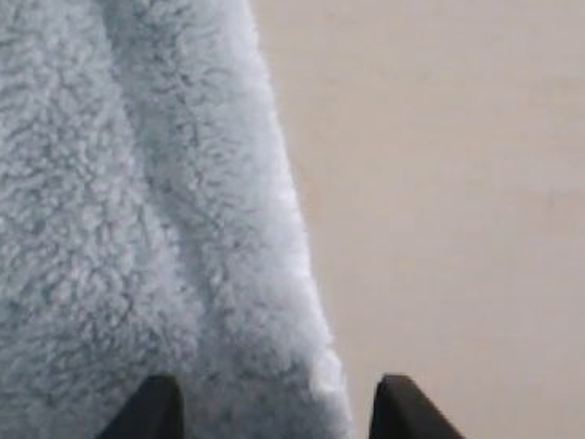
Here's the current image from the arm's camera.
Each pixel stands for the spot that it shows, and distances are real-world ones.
**distance the spot at (337, 261) and the spot at (360, 142)**
Approx. 0.8 inches

**What's the camera depth reading for the spot at (368, 372)?**
Approx. 5.5 inches

**In this picture, how far from the camera is the spot at (337, 261)?**
Approx. 5.3 inches

**At what distance from the camera does the spot at (360, 142) appear?**
Approx. 5.2 inches

**How far is the spot at (402, 131) from where the picture was taken?**
Approx. 5.2 inches

**distance from the spot at (301, 256) to the spot at (402, 131)?**
Approx. 1.1 inches

**Let me check the distance from the spot at (115, 180) to the spot at (368, 372).**
Approx. 2.2 inches

